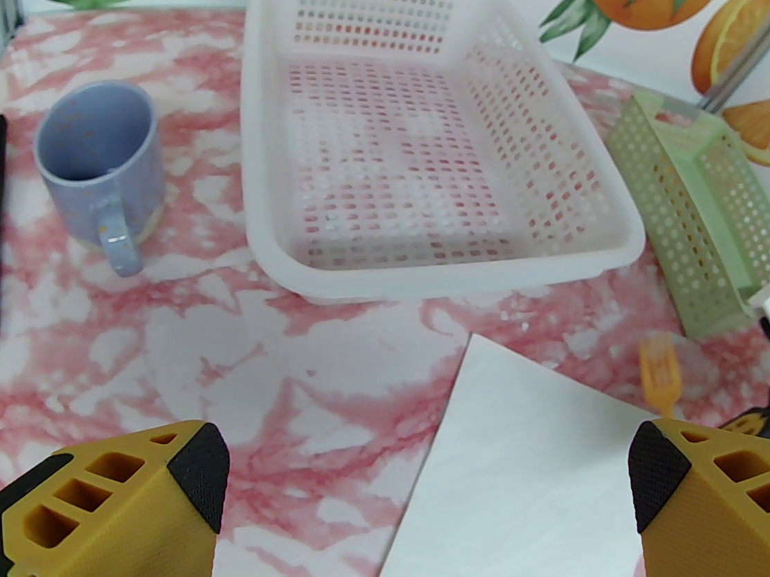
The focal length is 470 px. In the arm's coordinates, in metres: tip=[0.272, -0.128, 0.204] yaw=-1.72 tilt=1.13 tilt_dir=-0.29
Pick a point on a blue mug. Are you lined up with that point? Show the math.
Blue mug: pixel (98, 159)
Spot straight below the gripper: (308, 487)
Gap right in the image ≈ -0.191 m
Gap up in the image ≈ 0.195 m
Image right, in the arm's axes = (cos(yaw), sin(yaw)) = (cos(-1.72), sin(-1.72)) = (-0.149, -0.989)
Image up, in the arm's axes = (-sin(yaw), cos(yaw)) = (0.989, -0.149)
Move = gap right × image right + gap up × image up = -0.191 × (-0.149, -0.989) + 0.195 × (0.989, -0.149) = (0.221, 0.160) m
Target = tip + move = (0.272, -0.128) + (0.221, 0.160) = (0.493, 0.032) m
Length of the move = √(0.221² + 0.160²) = 0.273 m
Lined up (within 0.02 m)? 0.273 ≥ 0.02, so no
